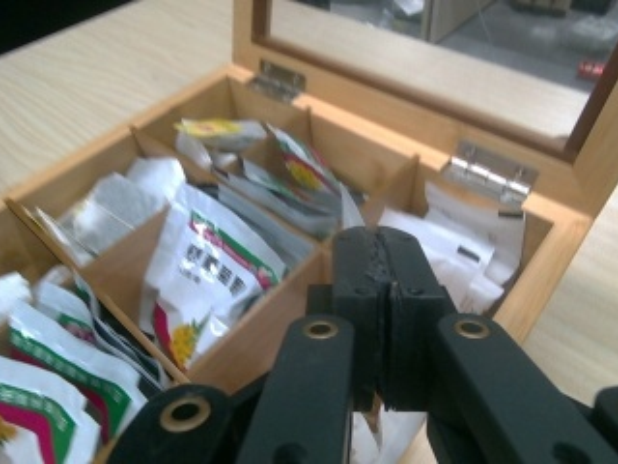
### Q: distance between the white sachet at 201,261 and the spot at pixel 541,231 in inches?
Around 5.7 inches.

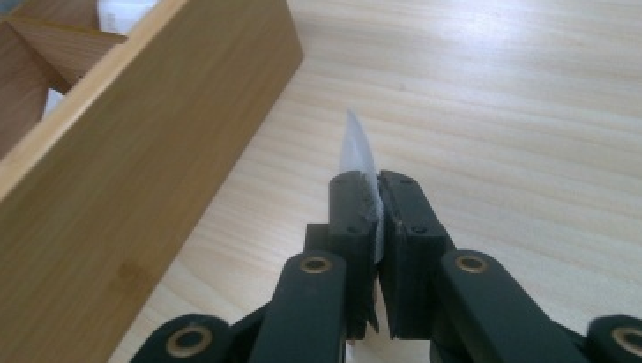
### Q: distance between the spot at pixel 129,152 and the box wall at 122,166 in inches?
Around 0.2 inches.

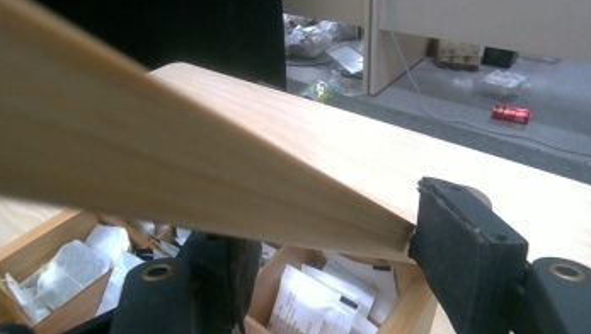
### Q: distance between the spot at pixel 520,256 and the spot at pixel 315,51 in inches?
Around 87.4 inches.

